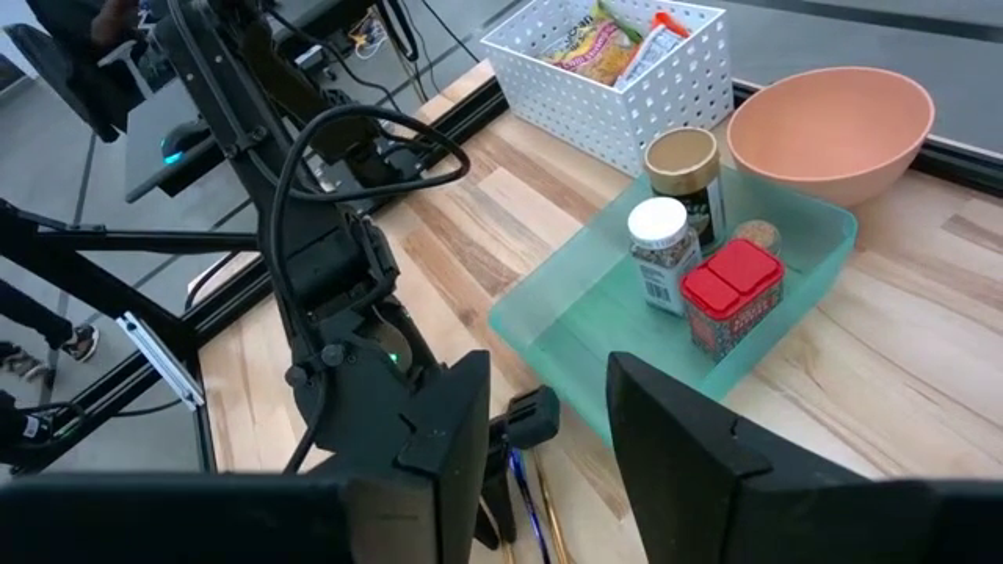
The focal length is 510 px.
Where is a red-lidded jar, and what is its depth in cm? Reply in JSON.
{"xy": [732, 289], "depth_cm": 36.7}
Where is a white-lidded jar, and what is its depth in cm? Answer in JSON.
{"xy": [663, 234], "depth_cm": 38.9}
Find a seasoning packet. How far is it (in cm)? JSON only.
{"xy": [593, 52], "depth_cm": 61.9}
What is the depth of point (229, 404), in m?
0.635
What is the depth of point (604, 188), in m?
0.605
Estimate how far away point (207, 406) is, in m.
0.649
